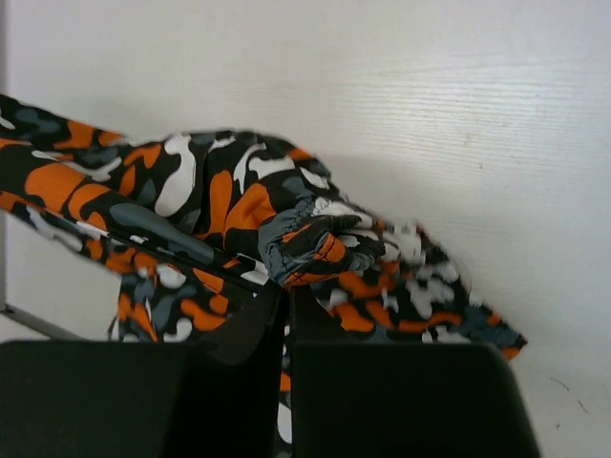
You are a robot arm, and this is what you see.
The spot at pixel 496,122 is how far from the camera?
306 mm.
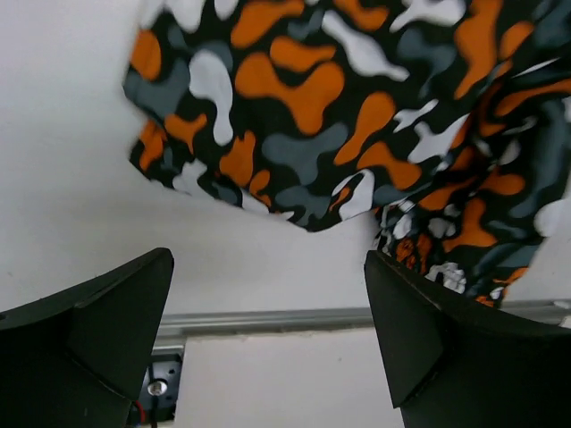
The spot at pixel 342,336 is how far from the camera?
423 mm.
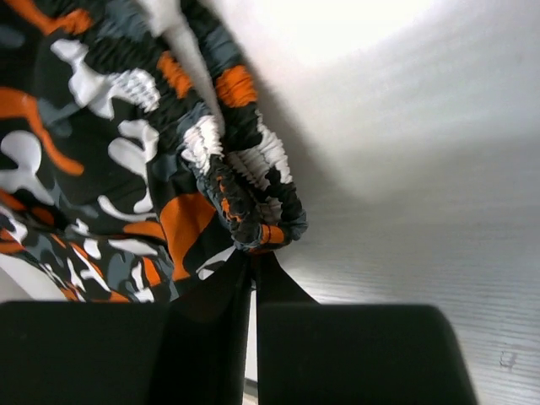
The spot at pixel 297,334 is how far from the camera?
32 mm.
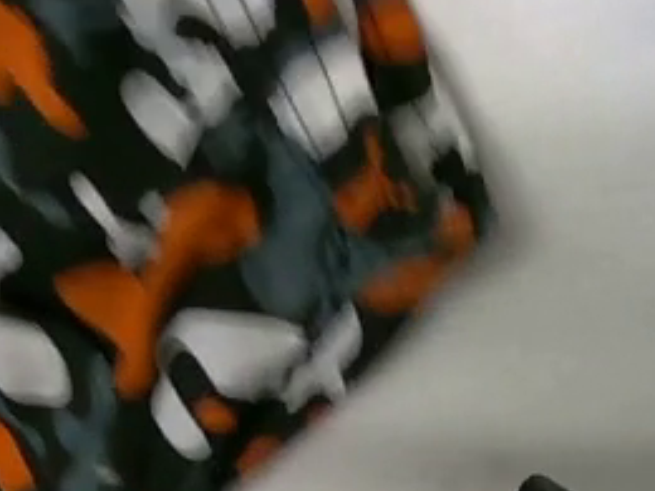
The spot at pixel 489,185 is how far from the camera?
220 mm.
